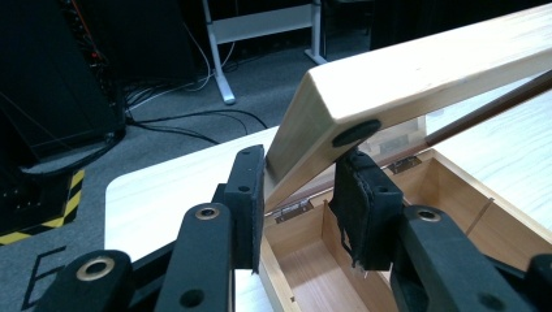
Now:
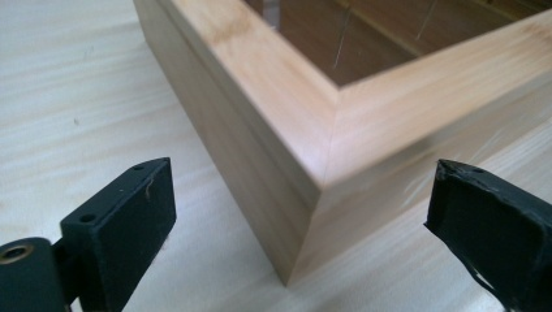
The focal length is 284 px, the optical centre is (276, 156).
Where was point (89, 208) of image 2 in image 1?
on the gripper
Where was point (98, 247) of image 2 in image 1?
on the gripper
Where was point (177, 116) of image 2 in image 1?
out of view
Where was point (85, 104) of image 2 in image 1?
out of view
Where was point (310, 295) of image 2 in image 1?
out of view
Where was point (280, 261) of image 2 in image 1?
out of view
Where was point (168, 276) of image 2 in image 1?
out of view
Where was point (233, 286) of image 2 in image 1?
out of view
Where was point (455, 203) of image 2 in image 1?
on the gripper
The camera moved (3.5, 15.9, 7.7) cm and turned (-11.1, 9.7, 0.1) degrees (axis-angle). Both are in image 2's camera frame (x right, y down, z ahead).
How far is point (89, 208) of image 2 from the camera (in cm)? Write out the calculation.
Match in image 1: it moves with the camera, so can't triangulate
Estimated depth ≈ 6.5 cm
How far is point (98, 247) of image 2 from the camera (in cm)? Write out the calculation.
Match in image 1: it moves with the camera, so can't triangulate
Estimated depth ≈ 6.0 cm
